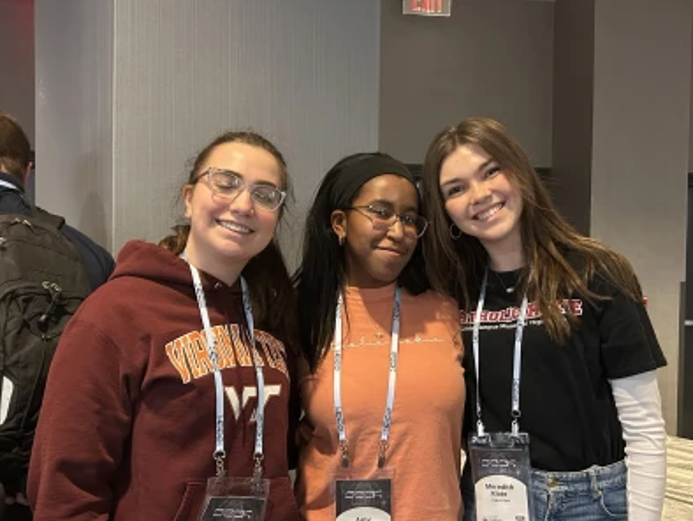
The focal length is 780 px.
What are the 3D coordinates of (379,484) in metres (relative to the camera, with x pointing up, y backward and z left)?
(-0.36, -1.24, -0.05)

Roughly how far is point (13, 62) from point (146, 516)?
4.12 meters

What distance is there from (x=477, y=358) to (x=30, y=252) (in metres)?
0.78

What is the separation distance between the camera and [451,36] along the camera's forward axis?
196 inches

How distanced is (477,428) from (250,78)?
949 mm

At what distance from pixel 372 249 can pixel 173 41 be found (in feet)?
2.38

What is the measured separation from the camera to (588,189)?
178 inches

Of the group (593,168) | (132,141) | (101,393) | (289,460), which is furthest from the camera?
(593,168)

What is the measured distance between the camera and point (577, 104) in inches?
185

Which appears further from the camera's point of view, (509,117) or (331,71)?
(509,117)

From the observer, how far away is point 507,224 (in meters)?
1.33

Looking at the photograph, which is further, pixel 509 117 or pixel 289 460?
pixel 509 117

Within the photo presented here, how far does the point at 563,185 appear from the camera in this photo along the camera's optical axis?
4.83 m

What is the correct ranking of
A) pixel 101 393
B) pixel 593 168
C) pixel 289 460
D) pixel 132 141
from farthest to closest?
pixel 593 168, pixel 132 141, pixel 289 460, pixel 101 393

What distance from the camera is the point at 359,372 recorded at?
1289 mm

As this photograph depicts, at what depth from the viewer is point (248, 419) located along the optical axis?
1.17 m

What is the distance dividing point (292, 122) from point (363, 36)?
0.27 metres

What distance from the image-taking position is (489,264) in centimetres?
143

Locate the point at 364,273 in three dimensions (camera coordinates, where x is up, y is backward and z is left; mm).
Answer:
(-24, -1404, -34)

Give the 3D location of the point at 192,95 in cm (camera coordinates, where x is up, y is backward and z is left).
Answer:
(36, -174, 34)

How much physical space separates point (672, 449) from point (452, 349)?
6.49 feet

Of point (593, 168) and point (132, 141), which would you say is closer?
point (132, 141)

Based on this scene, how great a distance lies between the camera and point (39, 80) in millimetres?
2373
